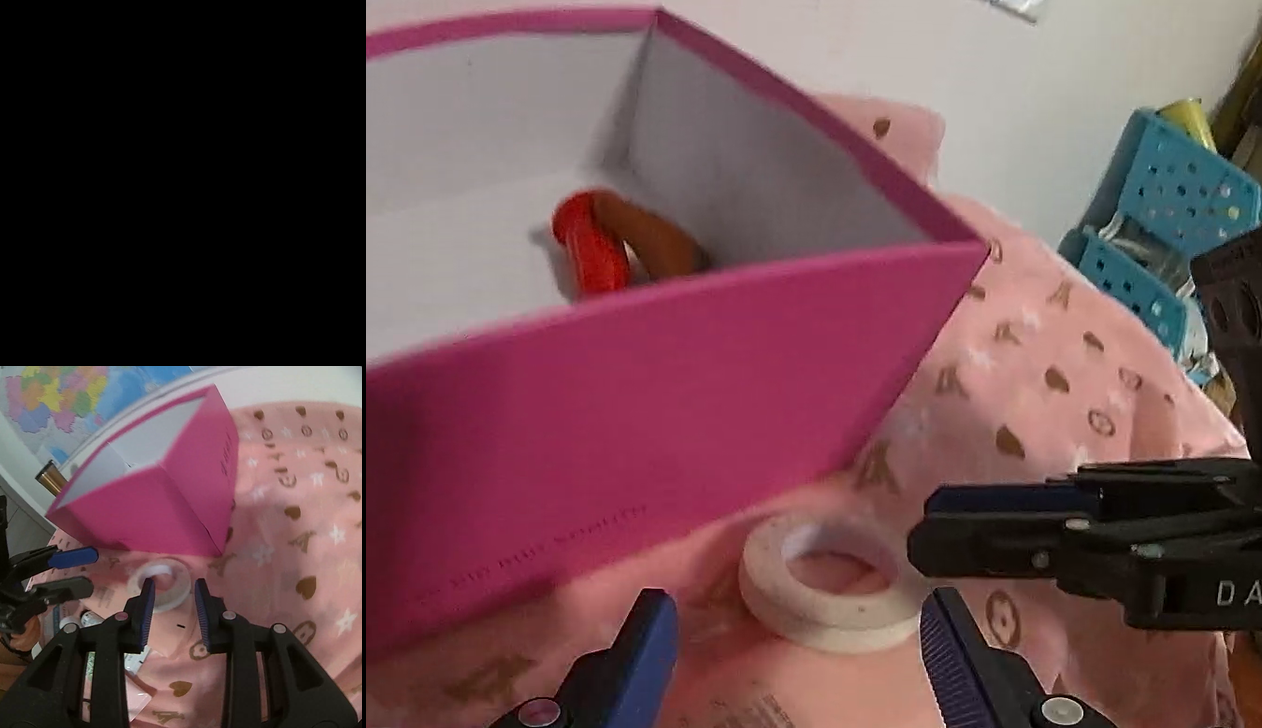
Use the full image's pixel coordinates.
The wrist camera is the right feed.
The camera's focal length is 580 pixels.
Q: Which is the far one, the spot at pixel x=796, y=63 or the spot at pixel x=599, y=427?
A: The spot at pixel x=796, y=63
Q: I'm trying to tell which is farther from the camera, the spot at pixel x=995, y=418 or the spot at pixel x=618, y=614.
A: The spot at pixel x=995, y=418
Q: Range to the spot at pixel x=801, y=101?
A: Approx. 20 centimeters
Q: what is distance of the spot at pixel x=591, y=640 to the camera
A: Approx. 14 centimeters
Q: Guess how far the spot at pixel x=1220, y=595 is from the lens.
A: Approx. 9 centimeters
